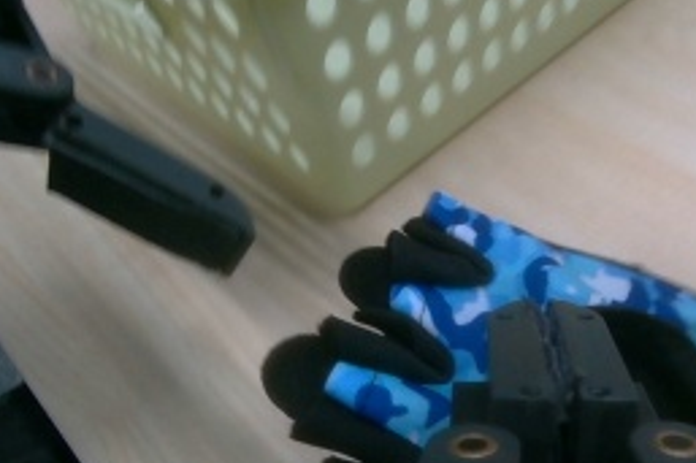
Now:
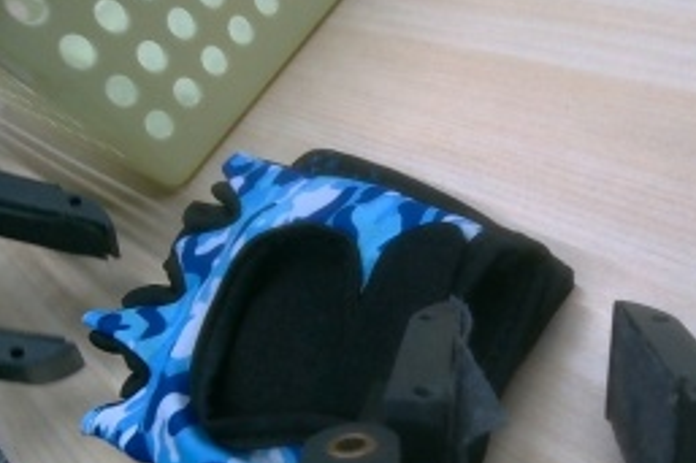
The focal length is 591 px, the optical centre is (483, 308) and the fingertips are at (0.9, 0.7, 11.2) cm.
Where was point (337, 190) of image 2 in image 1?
[621, 279]
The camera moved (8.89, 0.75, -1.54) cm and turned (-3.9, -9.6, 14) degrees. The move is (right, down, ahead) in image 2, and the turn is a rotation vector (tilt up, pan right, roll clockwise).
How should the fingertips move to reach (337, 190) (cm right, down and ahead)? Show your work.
Same point in image 1: (621, 279)
Lens distortion: small
Corrected for the turn = (621, 279) rotated by (3.9, 9.6, -14) degrees = (714, 189)
Disparity in x = 714 - 337 = 377 px
Pixels from centre = 714 - 483 = 231 px
Depth = (focal length · move right - pixels from centre · move ahead) / disparity = (591 · 8.89 - 231 · (-1.54)) / 377 = (5253.99 - (-355.74)) / 377 = 5609.73 / 377 = 14.9 cm
Right of the camera = (x - centre x) · depth / focal length = (337 - 483) · 14.9 / 591 = -3.7 cm
Down from the camera = (y - centre y) · depth / focal length = (190 - 308) · 14.9 / 591 = -3.0 cm
From the fingertips = (right, down, depth) - fingertips = (-3.7, -3.0, 14.9) - (0.9, 0.7, 11.2) = (-4.6, -3.7, 3.7) cm
Between the fingers? no
